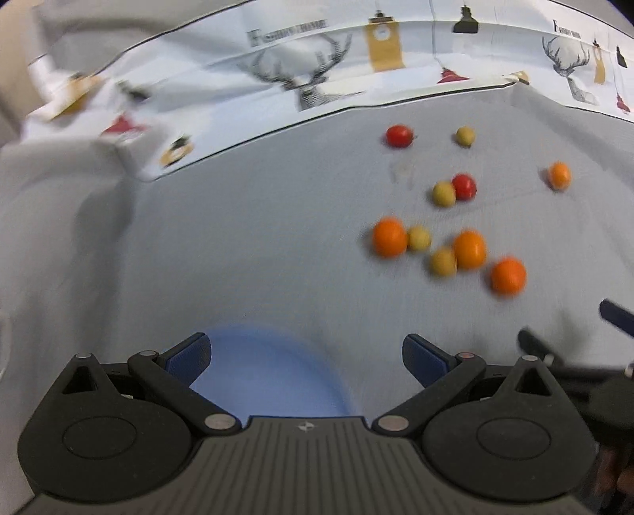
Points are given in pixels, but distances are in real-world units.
Euclidean distance pixel (x=207, y=418) to pixel (x=374, y=399):
196 millimeters.
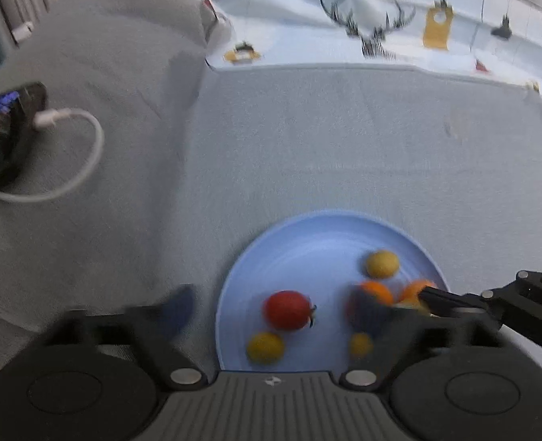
Euclidean distance pixel (x=92, y=152) to pixel (x=227, y=217):
137 millimeters.
